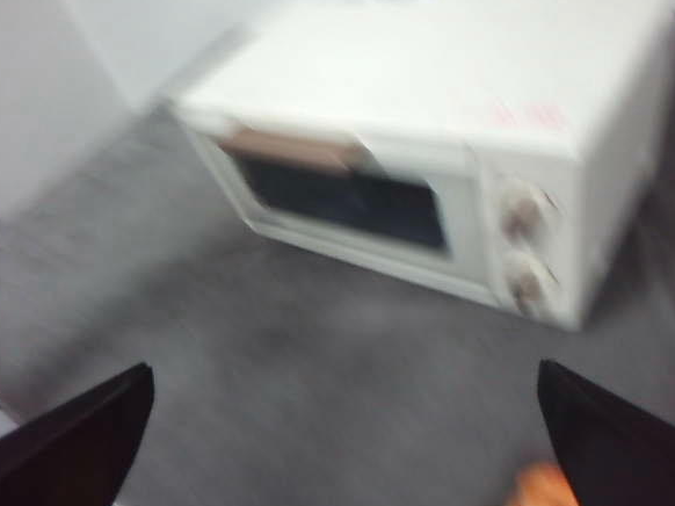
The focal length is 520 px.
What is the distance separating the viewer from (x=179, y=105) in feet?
1.536

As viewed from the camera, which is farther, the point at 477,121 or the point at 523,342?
the point at 523,342

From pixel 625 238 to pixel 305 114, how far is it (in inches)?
11.87

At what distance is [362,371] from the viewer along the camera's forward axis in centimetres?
45.4

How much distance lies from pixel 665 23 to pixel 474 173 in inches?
6.27

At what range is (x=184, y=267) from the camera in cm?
61.9

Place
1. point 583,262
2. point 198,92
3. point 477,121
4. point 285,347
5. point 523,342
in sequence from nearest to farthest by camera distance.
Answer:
point 477,121
point 583,262
point 523,342
point 198,92
point 285,347

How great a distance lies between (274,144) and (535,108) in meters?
0.184

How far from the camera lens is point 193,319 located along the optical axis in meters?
0.559

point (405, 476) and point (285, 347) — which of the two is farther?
point (285, 347)

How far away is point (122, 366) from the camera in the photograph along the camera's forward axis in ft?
1.797

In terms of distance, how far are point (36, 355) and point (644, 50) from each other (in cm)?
64.5

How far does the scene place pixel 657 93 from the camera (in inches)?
14.93

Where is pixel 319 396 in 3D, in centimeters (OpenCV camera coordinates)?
(-1.5, 12.4, 45.1)

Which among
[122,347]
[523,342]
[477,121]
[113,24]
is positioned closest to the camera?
[477,121]

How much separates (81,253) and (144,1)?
0.734 metres

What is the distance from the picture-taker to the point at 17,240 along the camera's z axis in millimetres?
776

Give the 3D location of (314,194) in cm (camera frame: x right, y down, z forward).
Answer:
(-2.0, -5.3, 47.0)

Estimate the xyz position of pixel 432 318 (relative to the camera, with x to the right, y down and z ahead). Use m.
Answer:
(0.085, 0.059, 0.468)

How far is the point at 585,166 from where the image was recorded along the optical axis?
0.286 m

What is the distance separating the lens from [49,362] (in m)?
0.586

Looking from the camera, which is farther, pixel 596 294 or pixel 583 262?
pixel 596 294

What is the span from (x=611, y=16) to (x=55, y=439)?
15.23 inches
